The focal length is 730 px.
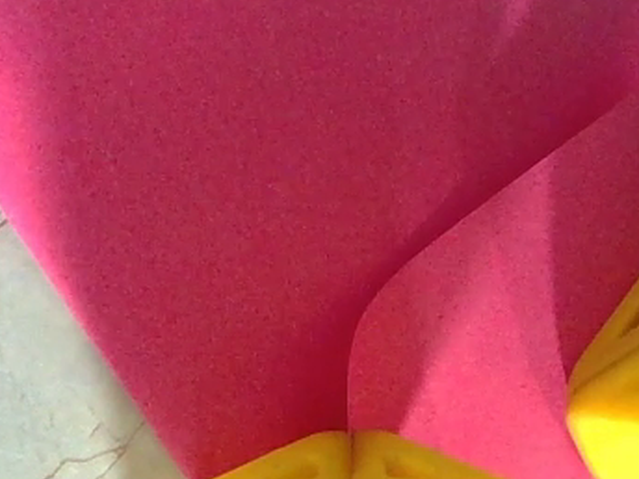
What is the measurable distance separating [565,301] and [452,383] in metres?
0.021

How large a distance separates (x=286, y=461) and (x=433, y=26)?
0.192 feet

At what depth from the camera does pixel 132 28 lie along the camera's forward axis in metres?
0.084

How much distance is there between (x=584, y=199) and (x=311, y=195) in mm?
41

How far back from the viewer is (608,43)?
10.7 centimetres

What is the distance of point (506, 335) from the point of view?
10.1 centimetres

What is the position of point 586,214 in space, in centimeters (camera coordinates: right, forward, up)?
(3.9, 10.4, 0.4)

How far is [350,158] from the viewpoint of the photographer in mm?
94

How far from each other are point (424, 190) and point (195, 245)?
0.031 m

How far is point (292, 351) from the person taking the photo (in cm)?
9.3

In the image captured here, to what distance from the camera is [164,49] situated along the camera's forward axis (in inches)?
3.36

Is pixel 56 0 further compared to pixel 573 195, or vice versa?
pixel 573 195

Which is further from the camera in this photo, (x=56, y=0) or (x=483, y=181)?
(x=483, y=181)

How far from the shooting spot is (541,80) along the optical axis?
10.3 cm

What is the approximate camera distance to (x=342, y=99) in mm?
93

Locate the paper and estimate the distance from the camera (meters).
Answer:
(225,84), 0.088 meters

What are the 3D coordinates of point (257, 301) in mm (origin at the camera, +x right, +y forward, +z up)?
(-8, 91, -8)
